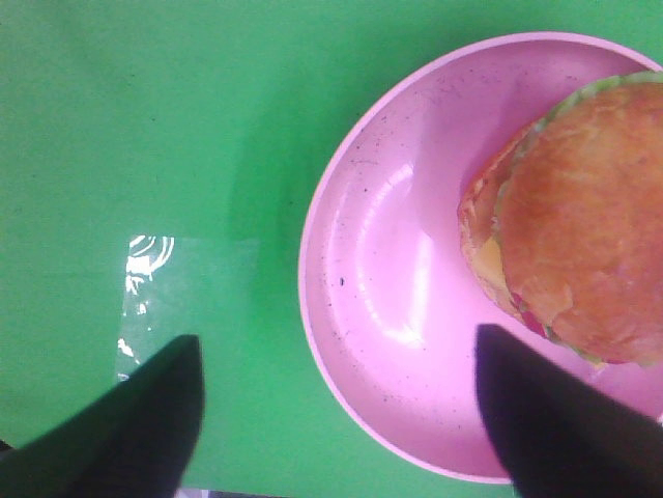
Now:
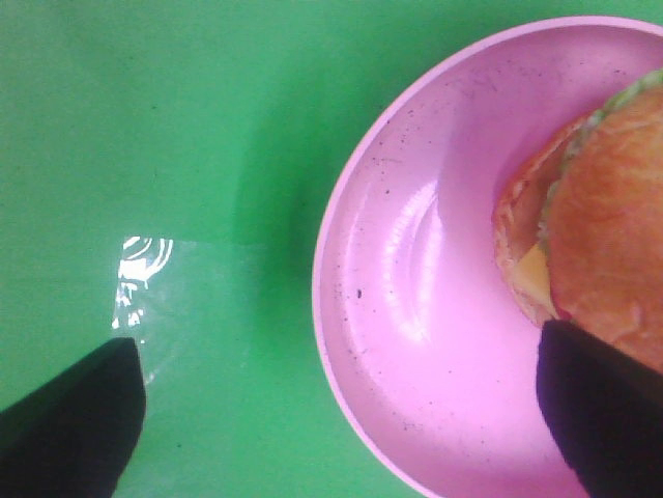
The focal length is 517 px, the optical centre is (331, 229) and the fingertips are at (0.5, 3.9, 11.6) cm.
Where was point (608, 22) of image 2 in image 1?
[555, 38]
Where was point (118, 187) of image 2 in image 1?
[123, 190]
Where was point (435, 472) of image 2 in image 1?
[411, 437]
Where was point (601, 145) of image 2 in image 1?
[541, 150]
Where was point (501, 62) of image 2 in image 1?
[465, 72]
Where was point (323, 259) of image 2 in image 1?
[308, 251]
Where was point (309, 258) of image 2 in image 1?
[295, 252]
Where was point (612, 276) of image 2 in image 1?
[548, 263]
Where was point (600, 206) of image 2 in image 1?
[538, 204]
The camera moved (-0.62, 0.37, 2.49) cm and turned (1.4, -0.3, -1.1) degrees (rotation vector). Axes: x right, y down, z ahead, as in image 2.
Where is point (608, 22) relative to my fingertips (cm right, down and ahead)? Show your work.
In image 1: (555, 38)
Lens distortion: small
With the camera's turn undone = (555, 38) rotated by (-1.4, 0.3, 1.1) degrees = (560, 56)
Parallax in x = 560 - 608 = -48 px
Pixels from centre = 560 - 331 = 229 px
Depth = (focal length * move right - pixels from centre * move ahead) / parallax = (517 * (-0.62) - 229 * 2.49) / (-48) = (-320.54 - 570.21) / (-48) = -890.75 / (-48) = 18.6 cm
Right of the camera ~ 9.8 cm
Down from the camera ~ -7.3 cm
Offset = (right, down, depth) - fingertips = (9.8, -7.3, 18.6) - (0.5, 3.9, 11.6) = (9.3, -11.2, 7.0) cm
Between the fingers? no
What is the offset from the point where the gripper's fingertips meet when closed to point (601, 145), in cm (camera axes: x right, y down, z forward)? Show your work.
In image 1: (541, 150)
Lens distortion: small
With the camera's turn undone = (541, 150) rotated by (-1.4, 0.3, 1.1) degrees = (545, 167)
Parallax in x = 545 - 601 = -56 px
Pixels from centre = 545 - 331 = 214 px
Depth = (focal length * move right - pixels from centre * move ahead) / parallax = (517 * (-0.62) - 214 * 2.49) / (-56) = (-320.54 - 532.86) / (-56) = -853.4 / (-56) = 15.2 cm
Right of the camera ~ 7.8 cm
Down from the camera ~ -2.4 cm
Offset = (right, down, depth) - fingertips = (7.8, -2.4, 15.2) - (0.5, 3.9, 11.6) = (7.3, -6.3, 3.6) cm
Between the fingers? no
